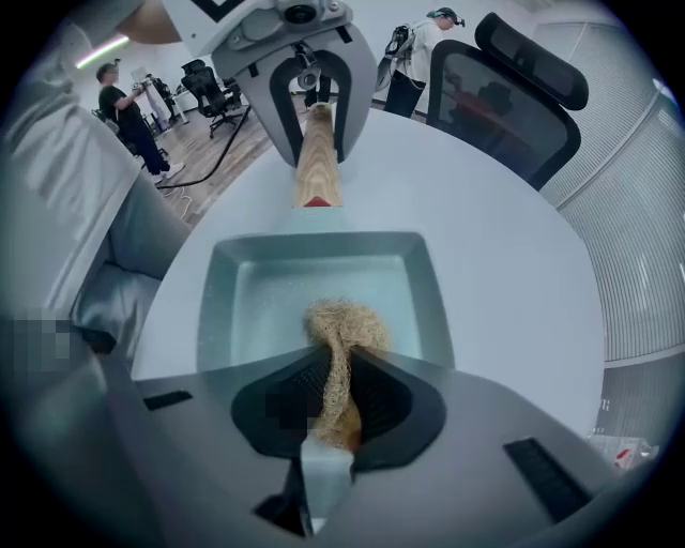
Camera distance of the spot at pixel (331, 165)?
Estimated at 11 centimetres.

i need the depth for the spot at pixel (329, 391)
It's roughly 9 centimetres from the lens.

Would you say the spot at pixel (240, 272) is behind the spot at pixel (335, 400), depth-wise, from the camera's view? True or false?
true

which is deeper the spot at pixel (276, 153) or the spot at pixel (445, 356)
The spot at pixel (276, 153) is more distant.

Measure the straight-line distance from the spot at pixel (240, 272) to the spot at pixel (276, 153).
Around 18 centimetres.

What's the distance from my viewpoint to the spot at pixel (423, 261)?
Approximately 11 centimetres.

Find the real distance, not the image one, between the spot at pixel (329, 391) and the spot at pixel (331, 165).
I get 16 centimetres.

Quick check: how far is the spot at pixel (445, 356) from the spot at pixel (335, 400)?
~7 centimetres

